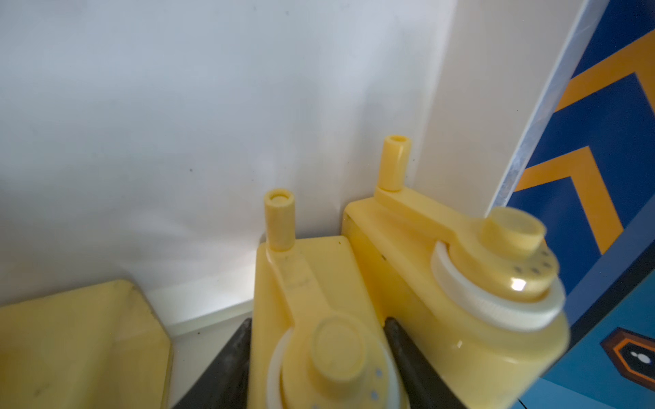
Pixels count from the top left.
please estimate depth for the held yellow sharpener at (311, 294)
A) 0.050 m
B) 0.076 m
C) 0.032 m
B
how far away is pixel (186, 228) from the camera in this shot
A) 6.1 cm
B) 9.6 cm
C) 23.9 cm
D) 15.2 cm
B
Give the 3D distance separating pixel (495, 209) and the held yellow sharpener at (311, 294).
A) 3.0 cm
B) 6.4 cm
B
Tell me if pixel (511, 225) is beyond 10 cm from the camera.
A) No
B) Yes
A
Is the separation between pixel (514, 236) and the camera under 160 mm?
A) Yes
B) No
A
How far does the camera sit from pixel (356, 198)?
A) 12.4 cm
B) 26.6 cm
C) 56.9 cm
A
